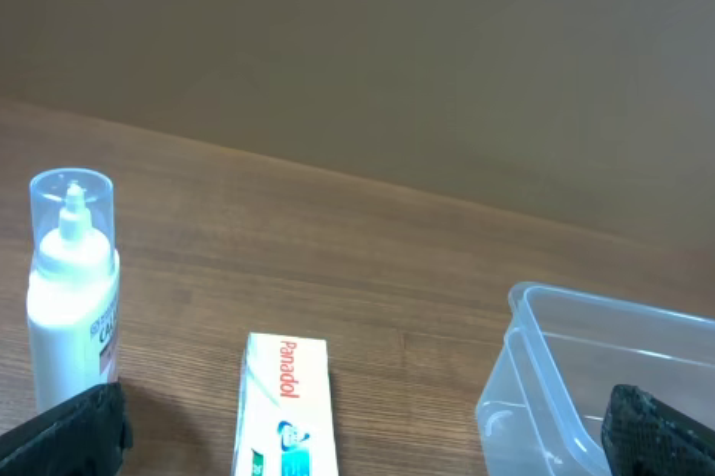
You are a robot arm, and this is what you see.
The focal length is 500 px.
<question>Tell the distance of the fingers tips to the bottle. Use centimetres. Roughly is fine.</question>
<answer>I estimate 16 cm.</answer>
